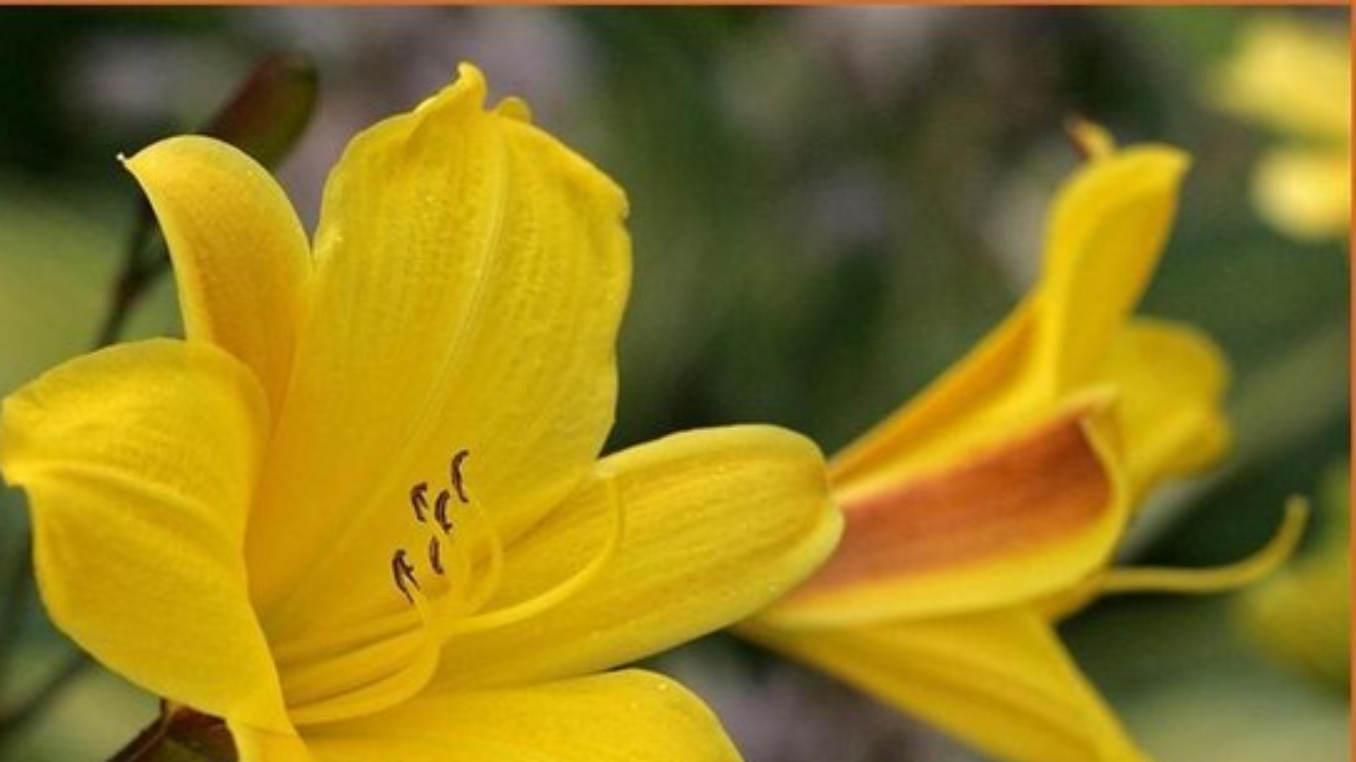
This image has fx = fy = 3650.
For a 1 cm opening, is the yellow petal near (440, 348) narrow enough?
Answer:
no
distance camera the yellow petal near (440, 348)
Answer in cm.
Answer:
25.1 cm
